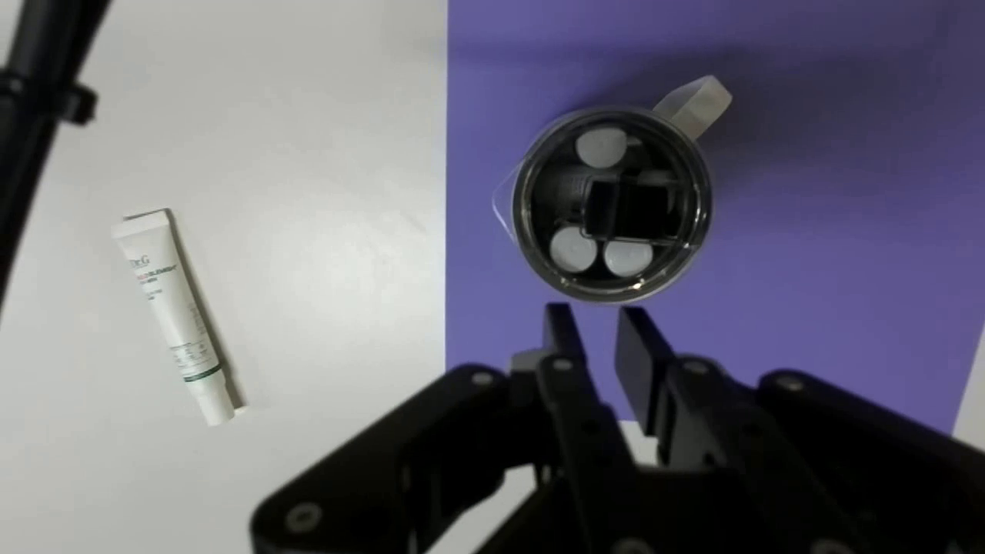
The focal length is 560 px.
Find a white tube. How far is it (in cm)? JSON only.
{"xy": [175, 316], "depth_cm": 35.8}
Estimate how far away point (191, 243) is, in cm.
36.1
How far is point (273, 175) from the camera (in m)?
0.345
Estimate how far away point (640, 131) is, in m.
0.235
